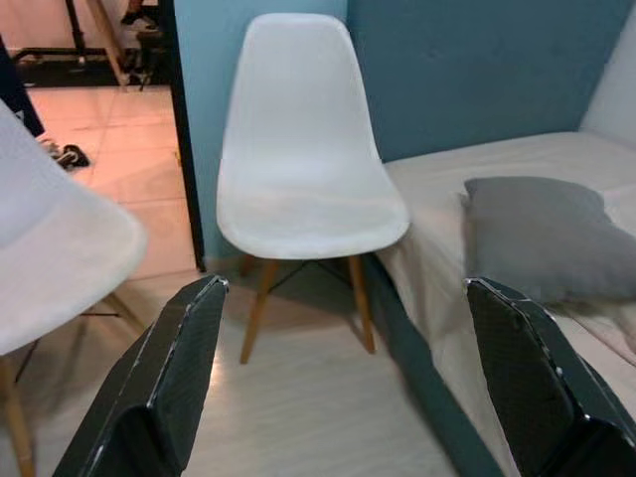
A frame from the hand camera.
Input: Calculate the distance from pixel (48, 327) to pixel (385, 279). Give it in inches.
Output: Estimated: 25.8in.
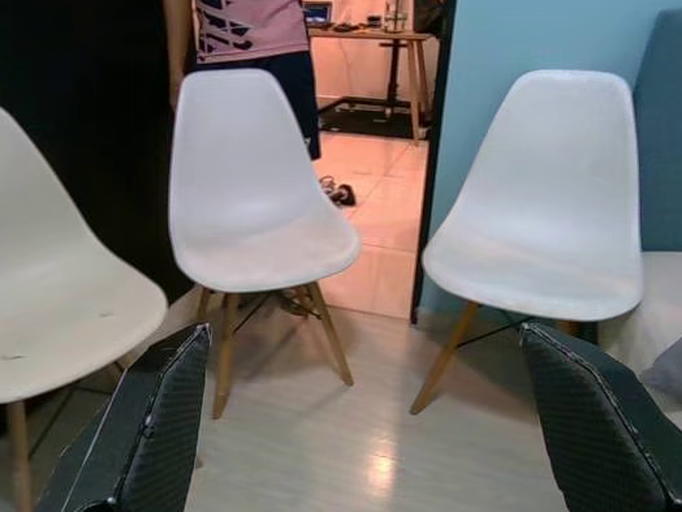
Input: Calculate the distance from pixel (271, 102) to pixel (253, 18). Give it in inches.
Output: Estimated: 8.2in.
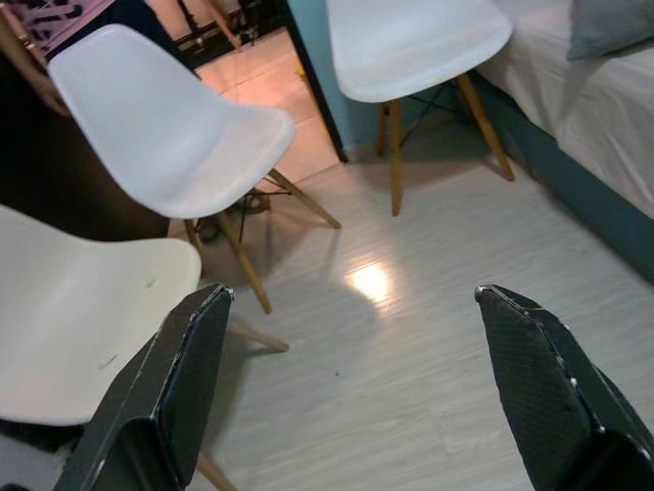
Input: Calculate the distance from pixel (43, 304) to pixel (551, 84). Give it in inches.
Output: Estimated: 43.2in.
